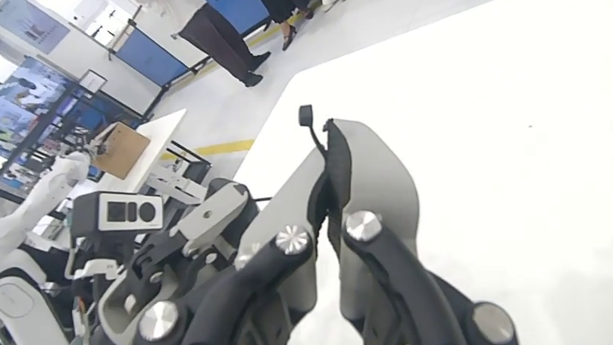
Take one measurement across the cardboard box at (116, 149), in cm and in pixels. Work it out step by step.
Actual size ≈ 22.0 cm
Edge pixels: (102, 170), (130, 129)
Size in pixels = √((130 − 102)² + (170 − 129)²) = 50 px
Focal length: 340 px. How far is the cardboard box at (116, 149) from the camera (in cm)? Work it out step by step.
Depth = focal length × actual size ÷ size in pixels = 340 × 22.0 ÷ 50 = 149.6 cm
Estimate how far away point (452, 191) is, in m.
0.349
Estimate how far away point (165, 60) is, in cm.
418.4
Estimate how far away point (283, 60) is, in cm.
280.6
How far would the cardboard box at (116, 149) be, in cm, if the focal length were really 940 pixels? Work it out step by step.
Depth = focal length × actual size ÷ size in pixels = 940 × 22.0 ÷ 50 = 413.6 cm
